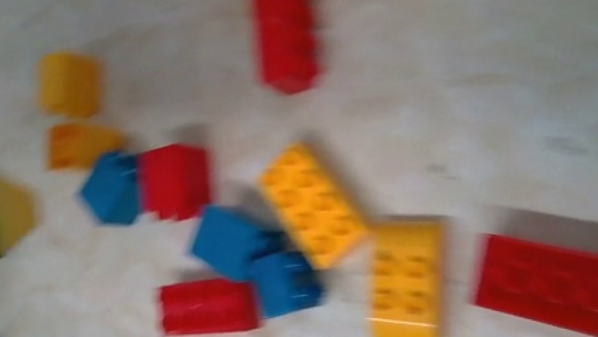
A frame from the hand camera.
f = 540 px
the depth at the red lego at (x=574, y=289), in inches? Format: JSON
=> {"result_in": 8.3}
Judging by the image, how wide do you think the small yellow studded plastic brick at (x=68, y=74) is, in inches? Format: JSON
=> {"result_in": 1.6}
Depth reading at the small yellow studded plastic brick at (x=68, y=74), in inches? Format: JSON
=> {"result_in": 15.1}
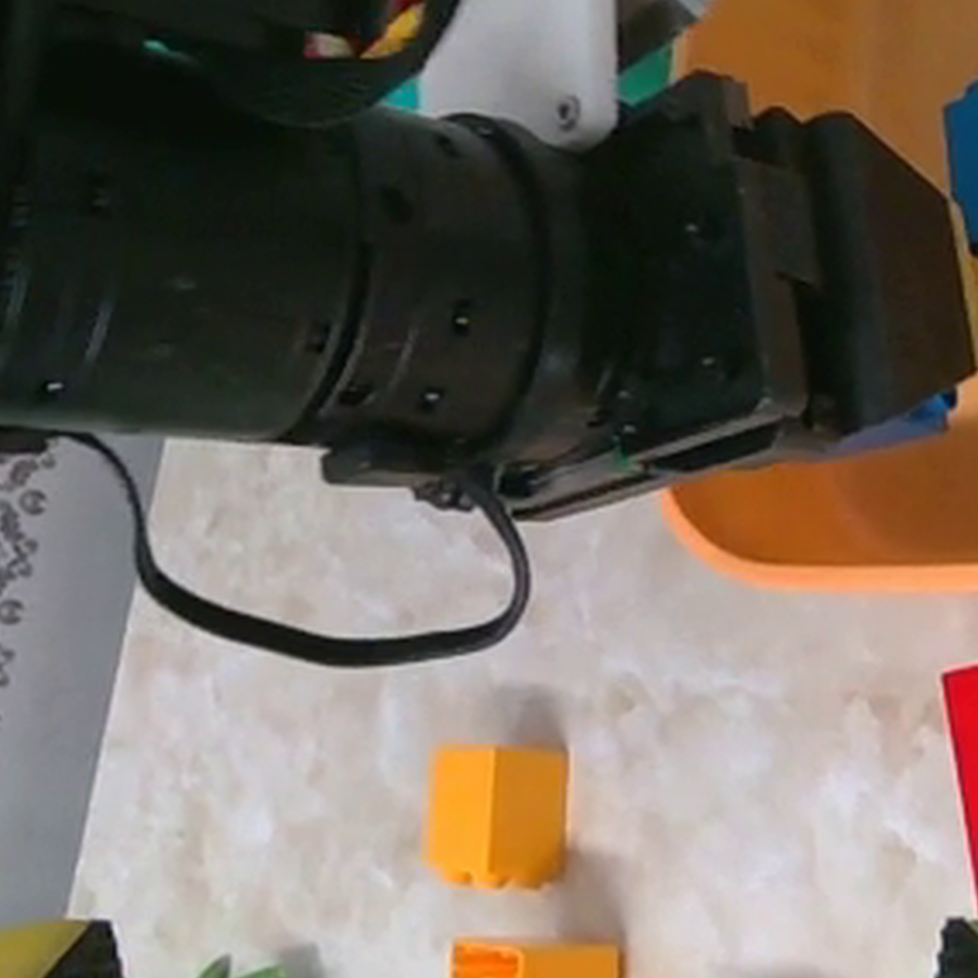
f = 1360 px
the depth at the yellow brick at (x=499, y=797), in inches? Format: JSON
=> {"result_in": 16.3}
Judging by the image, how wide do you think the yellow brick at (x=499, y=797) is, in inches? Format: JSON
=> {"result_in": 1.7}
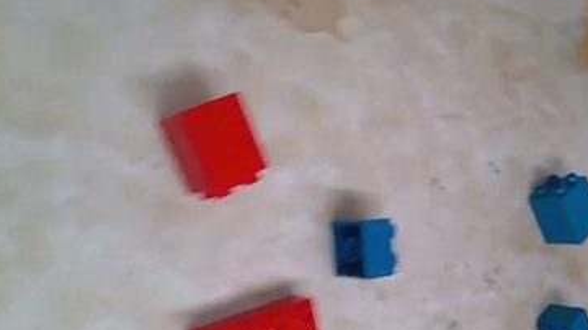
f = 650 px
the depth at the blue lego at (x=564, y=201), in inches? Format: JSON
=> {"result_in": 17.4}
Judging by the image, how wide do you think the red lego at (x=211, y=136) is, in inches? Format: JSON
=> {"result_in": 1.5}
